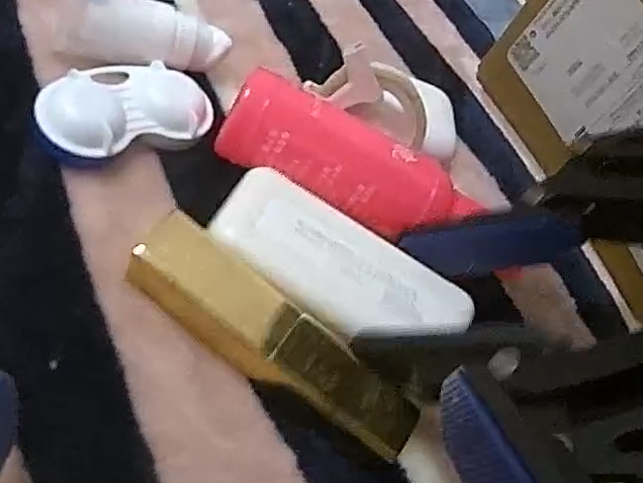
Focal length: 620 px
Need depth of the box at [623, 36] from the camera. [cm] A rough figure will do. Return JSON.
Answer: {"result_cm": 22}
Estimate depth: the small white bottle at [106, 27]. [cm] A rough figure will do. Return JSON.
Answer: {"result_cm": 20}
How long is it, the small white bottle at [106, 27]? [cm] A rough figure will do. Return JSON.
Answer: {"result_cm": 6}
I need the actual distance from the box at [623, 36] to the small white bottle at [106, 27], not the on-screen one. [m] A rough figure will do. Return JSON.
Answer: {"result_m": 0.21}
